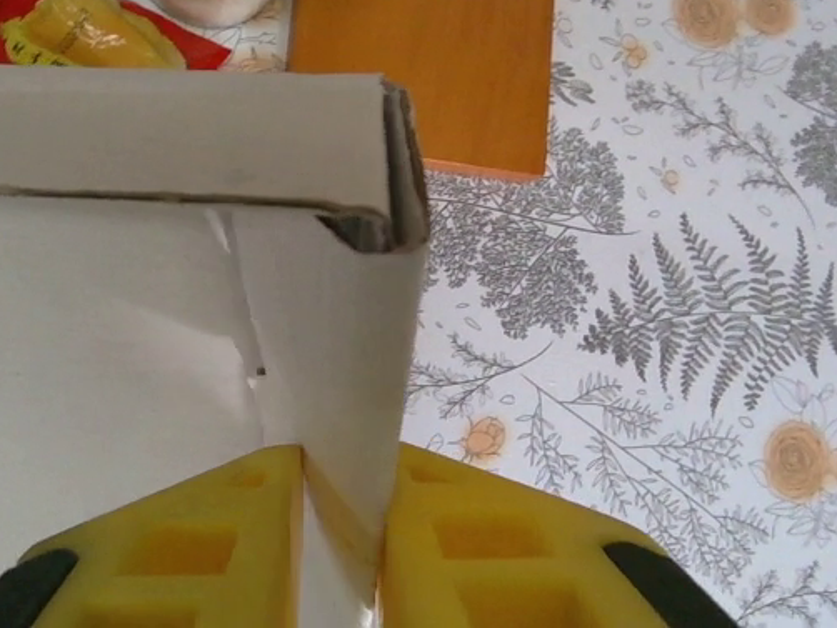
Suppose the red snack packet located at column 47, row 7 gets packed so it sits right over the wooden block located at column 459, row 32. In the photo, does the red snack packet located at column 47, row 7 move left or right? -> Right
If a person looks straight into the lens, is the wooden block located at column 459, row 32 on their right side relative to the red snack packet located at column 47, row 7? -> No
